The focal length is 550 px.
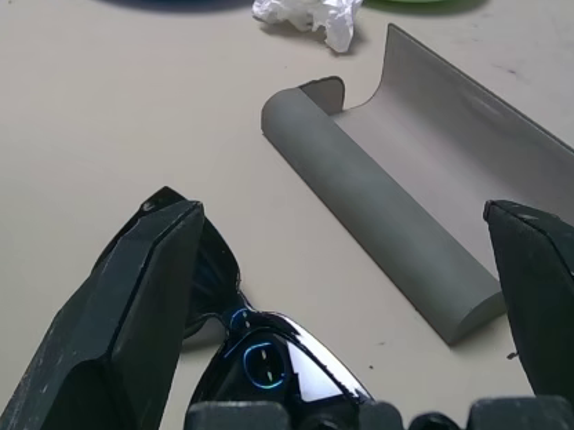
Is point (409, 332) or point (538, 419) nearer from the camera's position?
point (538, 419)

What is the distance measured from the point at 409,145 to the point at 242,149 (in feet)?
0.311

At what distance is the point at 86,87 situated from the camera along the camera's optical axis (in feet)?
0.991

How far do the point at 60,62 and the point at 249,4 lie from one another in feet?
0.512

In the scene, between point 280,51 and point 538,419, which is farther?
point 280,51

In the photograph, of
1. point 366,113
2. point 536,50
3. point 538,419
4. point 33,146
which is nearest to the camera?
point 538,419

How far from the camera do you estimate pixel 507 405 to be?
6.5 cm

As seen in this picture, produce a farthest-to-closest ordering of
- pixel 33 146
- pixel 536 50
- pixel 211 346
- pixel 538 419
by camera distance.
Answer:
pixel 536 50 → pixel 33 146 → pixel 211 346 → pixel 538 419

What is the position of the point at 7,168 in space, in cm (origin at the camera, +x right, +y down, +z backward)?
(-12.8, -2.1, -24.9)

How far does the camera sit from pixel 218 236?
0.212 m

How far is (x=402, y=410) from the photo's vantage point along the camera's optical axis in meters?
0.194

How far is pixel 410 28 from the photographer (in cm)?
41.7

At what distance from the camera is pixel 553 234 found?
9.9 centimetres

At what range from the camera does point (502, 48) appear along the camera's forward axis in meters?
0.411

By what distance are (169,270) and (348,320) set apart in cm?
12.6

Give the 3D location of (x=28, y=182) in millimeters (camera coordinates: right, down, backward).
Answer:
(-116, -15, -244)

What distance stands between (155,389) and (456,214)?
20.5 cm

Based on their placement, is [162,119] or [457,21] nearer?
[162,119]

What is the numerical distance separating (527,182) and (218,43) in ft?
0.701

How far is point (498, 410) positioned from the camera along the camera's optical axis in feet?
0.211

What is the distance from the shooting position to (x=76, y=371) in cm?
7.6

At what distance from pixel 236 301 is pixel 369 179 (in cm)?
8.1

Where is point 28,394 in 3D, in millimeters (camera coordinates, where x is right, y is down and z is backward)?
(-34, 24, -73)
